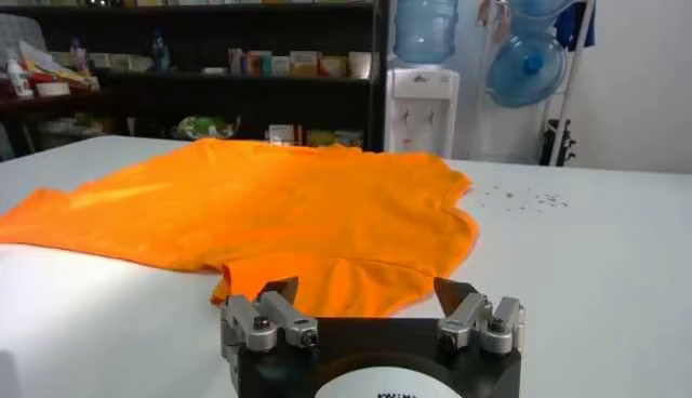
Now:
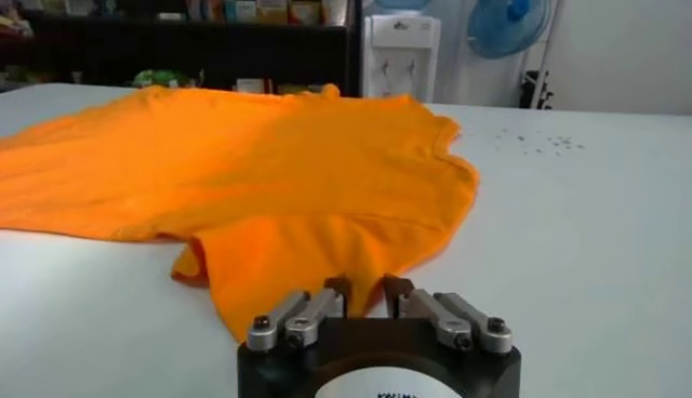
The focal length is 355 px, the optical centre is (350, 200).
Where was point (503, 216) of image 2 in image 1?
[469, 272]
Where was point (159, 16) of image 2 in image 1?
[204, 71]
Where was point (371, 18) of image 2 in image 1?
[393, 72]
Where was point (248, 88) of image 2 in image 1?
[278, 133]
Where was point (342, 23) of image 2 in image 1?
[366, 76]
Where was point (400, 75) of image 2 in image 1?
[420, 123]
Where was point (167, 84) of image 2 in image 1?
[207, 130]
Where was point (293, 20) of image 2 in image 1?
[322, 73]
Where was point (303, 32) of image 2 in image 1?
[331, 84]
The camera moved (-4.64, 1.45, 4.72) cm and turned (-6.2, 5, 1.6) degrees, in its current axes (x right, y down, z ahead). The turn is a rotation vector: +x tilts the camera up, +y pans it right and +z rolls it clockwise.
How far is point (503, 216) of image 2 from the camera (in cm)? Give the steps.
In image 1: (469, 272)
Lens distortion: small
Corrected for the turn = (469, 272) rotated by (6.2, -5, -1.6) degrees = (435, 229)
Parallax in x = 435 − 503 = -68 px
Pixels from centre = 435 − 350 = 85 px
Depth = (focal length × move right − pixels from centre × move ahead) ÷ parallax = (355 × (-4.64) − 85 × 4.72) ÷ (-68) = (-1647.2 − 401.2) ÷ (-68) = -2048.4 ÷ (-68) = 30.1 cm
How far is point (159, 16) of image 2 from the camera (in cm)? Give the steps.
In image 1: (204, 71)
Lens distortion: small
Corrected for the turn = (204, 71) rotated by (6.2, -5, -1.6) degrees = (154, 24)
Parallax in y = 24 − 16 = 8 px, too small to triangulate
Depth by eye ≈ 171.2 cm
